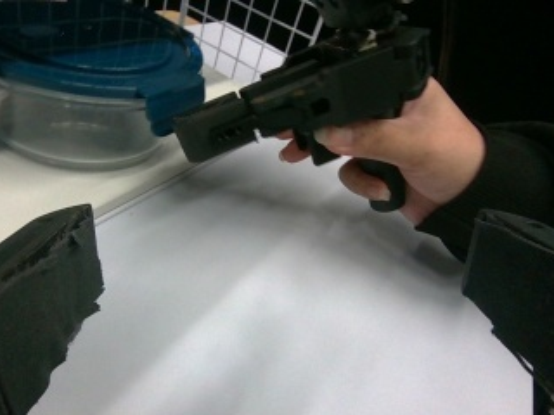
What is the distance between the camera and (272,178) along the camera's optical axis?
12.59 inches

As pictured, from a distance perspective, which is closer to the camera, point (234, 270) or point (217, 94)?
point (234, 270)

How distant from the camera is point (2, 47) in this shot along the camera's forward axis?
18.3 centimetres

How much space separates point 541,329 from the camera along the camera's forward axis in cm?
7.7

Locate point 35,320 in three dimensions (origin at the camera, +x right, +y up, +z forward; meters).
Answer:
(-0.039, -0.018, 0.057)

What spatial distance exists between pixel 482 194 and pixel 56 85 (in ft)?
0.826

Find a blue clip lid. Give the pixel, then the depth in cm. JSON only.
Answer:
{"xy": [77, 89], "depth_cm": 18.2}

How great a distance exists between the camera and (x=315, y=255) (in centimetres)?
27.0

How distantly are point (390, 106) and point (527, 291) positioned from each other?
0.440 feet

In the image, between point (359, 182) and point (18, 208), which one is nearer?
point (18, 208)

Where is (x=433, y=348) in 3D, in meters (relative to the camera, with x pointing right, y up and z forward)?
(0.098, -0.089, 0.244)

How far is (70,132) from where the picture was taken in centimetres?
20.7

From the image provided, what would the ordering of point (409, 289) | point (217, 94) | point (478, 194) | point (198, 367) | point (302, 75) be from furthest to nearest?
point (217, 94) → point (409, 289) → point (478, 194) → point (302, 75) → point (198, 367)

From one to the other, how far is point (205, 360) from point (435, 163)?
0.563 feet

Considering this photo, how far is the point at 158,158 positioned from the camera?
26.7 centimetres

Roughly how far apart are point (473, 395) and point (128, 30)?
0.313m

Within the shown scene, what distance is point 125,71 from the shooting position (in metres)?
0.203

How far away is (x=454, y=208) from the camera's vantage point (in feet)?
0.825
